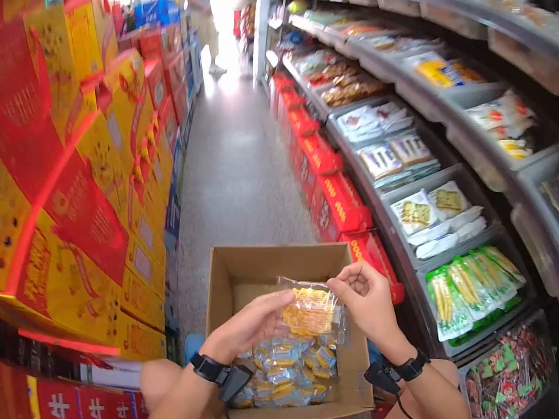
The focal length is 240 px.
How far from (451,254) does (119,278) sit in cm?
81.4

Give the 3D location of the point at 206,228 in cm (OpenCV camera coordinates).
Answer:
(-35.7, 8.9, 115.0)

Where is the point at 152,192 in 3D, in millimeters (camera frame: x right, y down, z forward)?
(-469, -69, 810)

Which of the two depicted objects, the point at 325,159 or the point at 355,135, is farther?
the point at 325,159

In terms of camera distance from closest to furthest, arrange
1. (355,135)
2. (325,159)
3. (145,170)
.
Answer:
(145,170) → (355,135) → (325,159)

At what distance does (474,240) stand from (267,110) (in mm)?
1867

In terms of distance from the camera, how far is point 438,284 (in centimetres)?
47.2

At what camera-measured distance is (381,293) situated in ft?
0.989

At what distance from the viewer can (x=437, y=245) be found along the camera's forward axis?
1.700ft

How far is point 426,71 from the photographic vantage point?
0.436 m

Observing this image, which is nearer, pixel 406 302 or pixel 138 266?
pixel 138 266

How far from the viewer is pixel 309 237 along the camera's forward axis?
3.781 ft

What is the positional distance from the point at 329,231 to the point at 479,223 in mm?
578

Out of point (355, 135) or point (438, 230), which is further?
point (355, 135)

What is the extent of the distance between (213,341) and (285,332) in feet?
0.388

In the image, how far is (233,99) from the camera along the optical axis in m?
2.339

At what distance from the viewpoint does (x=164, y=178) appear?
977 mm

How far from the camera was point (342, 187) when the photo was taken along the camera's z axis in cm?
92.3

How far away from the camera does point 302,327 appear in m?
0.340

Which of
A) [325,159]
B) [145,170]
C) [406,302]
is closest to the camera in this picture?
[406,302]

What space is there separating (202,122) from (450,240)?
6.304ft

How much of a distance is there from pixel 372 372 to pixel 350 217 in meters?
0.593

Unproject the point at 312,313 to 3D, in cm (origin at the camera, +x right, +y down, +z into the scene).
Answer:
(5.0, 15.7, 34.1)
